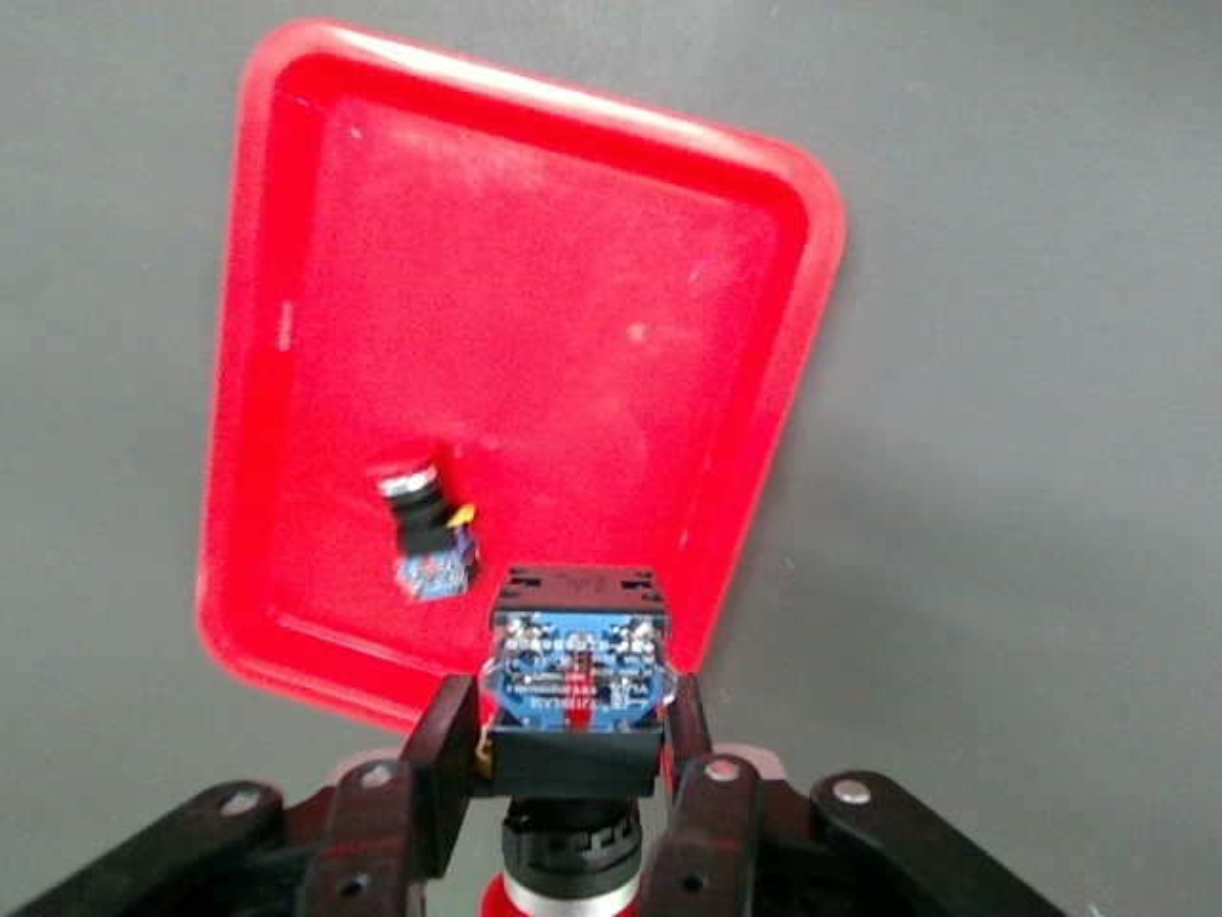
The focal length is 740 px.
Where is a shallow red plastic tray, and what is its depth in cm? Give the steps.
Pixel: (554, 285)
Opposite edges: (392, 727), (562, 88)
Size in the image = √((562 − 392)² + (727 − 88)²) = 661 px
True size ≈ 33.4 cm
Distance = focal length × true size / size in the image = 740 × 33.4 / 661 = 37.4 cm
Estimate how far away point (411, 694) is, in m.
0.416
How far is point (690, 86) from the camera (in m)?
0.320
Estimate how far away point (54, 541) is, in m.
0.434
